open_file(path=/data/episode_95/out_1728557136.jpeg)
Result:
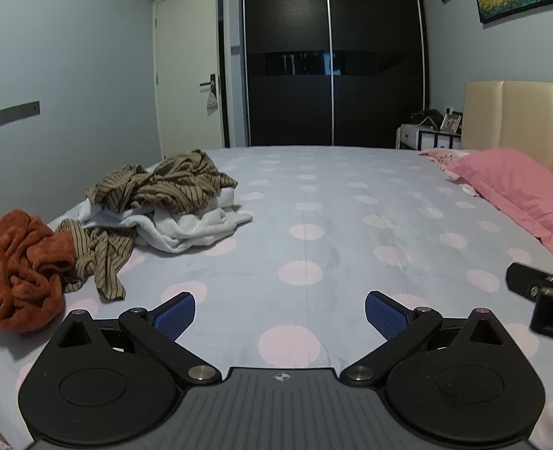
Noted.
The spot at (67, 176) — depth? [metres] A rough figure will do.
The camera is 1.4 meters from the spot at (67, 176).

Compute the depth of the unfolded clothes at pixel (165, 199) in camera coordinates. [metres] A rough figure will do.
0.5 meters from the camera.

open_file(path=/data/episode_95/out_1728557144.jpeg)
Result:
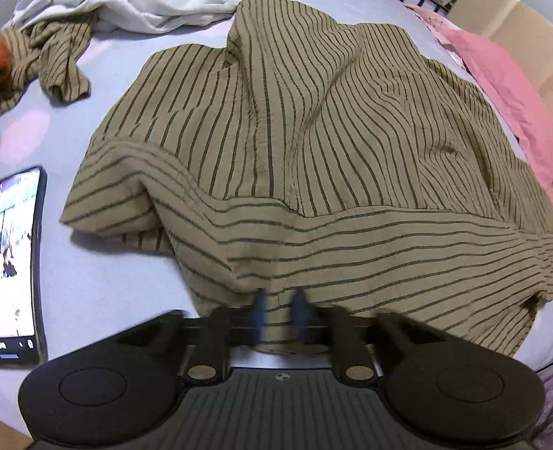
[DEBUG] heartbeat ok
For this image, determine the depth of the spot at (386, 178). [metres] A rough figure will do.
The depth is 0.2 meters.

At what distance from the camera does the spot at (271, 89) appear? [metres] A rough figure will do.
I'd say 0.2 meters.

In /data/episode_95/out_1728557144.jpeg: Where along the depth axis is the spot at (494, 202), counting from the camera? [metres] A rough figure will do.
The camera is 0.3 meters from the spot at (494, 202).

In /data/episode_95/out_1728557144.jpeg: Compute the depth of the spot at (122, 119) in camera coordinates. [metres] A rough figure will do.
0.2 meters or so.

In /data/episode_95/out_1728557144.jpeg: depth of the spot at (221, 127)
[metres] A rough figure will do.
It's about 0.2 meters away.

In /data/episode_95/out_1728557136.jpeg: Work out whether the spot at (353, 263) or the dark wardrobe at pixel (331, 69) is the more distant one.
The dark wardrobe at pixel (331, 69), I'd say.

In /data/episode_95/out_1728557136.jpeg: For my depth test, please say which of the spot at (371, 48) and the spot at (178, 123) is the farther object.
The spot at (178, 123) sits farther back.

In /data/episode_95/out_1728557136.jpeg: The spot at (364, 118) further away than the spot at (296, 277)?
Yes

